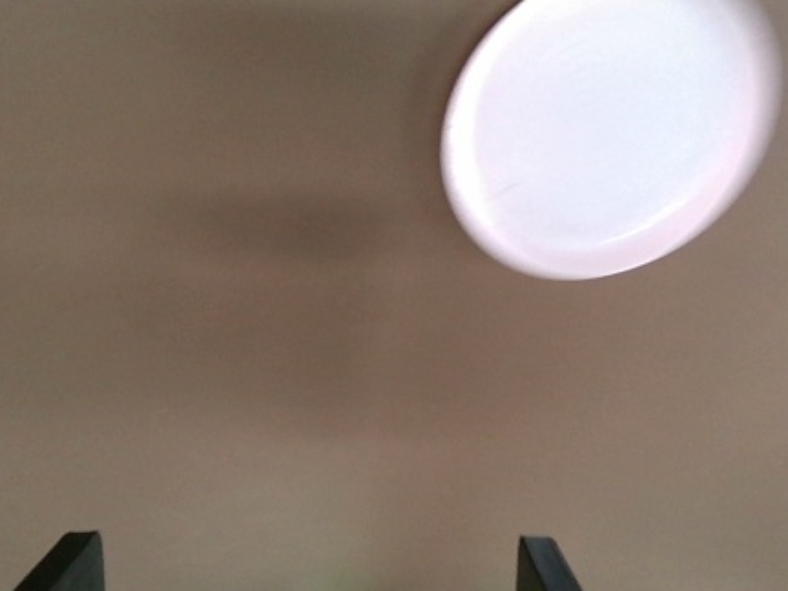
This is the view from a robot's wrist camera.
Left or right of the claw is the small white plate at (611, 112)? Right
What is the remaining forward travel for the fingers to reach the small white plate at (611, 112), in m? 0.26 meters
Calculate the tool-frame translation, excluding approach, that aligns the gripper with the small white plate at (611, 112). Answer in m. 0.16 meters right and 0.14 meters up
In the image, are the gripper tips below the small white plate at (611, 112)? Yes
